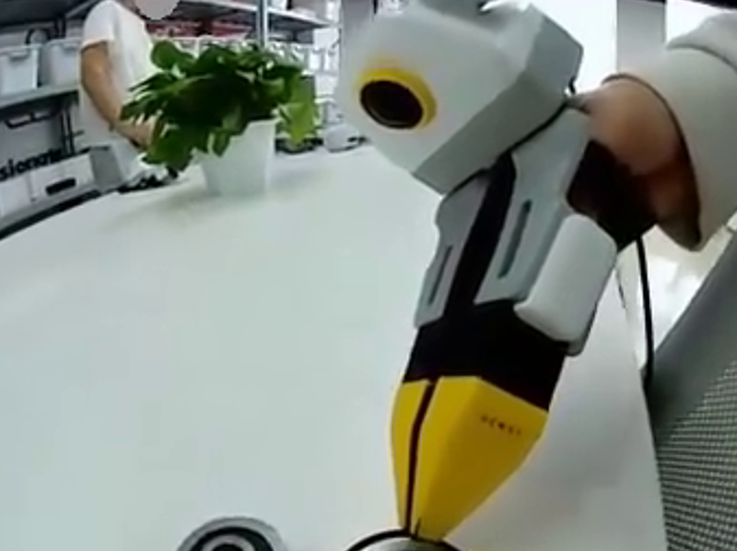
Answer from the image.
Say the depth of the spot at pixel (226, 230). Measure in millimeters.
567mm.

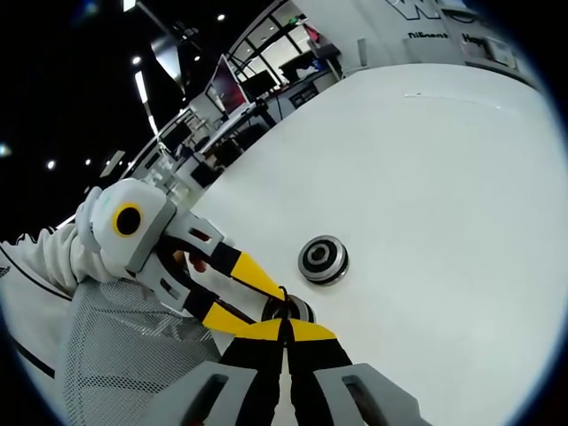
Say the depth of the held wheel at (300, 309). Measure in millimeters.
132mm.

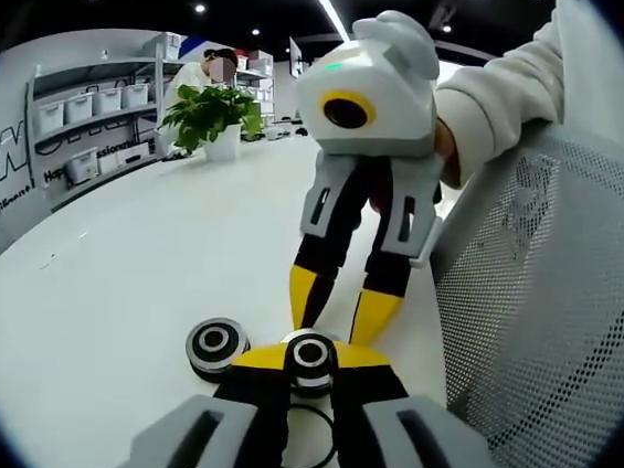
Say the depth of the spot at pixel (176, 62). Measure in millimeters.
1778mm.

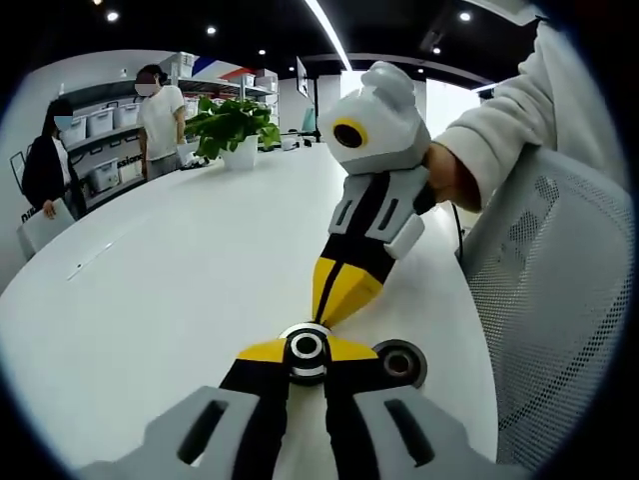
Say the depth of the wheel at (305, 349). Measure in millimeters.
121mm.

